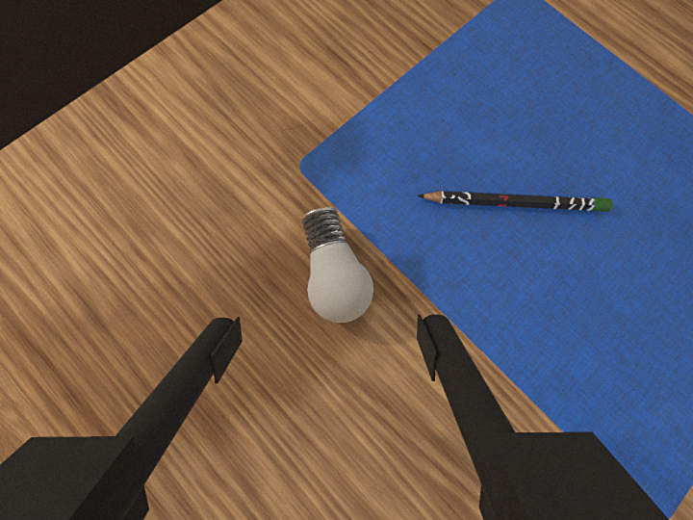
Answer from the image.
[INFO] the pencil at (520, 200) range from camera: 269 millimeters.
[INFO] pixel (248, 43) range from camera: 306 millimeters.
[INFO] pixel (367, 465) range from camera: 230 millimeters.
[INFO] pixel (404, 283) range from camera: 260 millimeters.
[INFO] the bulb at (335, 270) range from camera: 219 millimeters.
